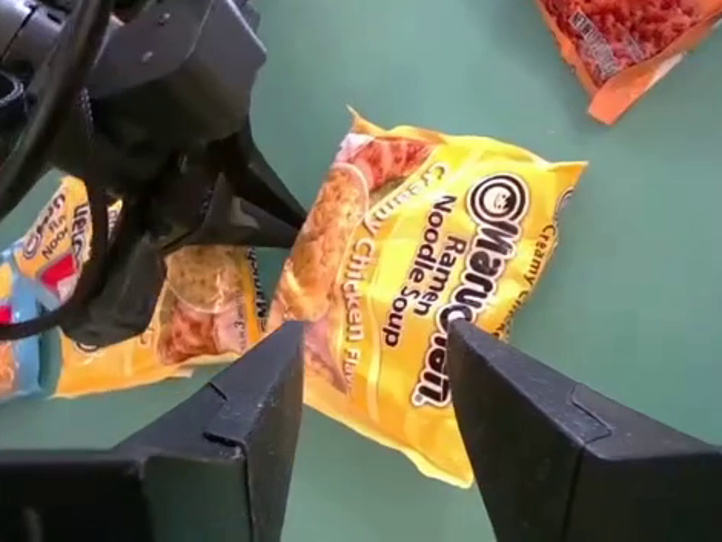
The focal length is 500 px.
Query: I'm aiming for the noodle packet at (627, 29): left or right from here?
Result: Easy: right.
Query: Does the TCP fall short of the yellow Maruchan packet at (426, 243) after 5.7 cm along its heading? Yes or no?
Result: yes
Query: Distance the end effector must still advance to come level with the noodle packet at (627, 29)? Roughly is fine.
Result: 5 in from the fingertips.
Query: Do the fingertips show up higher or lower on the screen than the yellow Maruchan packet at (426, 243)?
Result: The fingertips are lower in the frame.
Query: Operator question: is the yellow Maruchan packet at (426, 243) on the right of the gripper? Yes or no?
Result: yes
